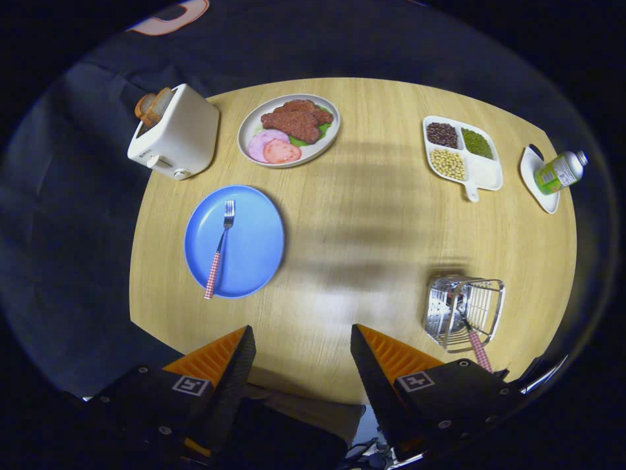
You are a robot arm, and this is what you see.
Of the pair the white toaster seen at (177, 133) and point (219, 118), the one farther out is point (219, 118).
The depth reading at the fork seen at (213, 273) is 339 millimeters.
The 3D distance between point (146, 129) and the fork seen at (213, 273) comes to 368 millimeters.
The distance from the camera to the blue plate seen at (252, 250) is 352 millimeters.
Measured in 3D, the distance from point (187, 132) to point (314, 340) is 494 millimeters.
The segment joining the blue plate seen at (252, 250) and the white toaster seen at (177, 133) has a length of 288 millimeters.
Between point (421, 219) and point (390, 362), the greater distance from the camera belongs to point (421, 219).
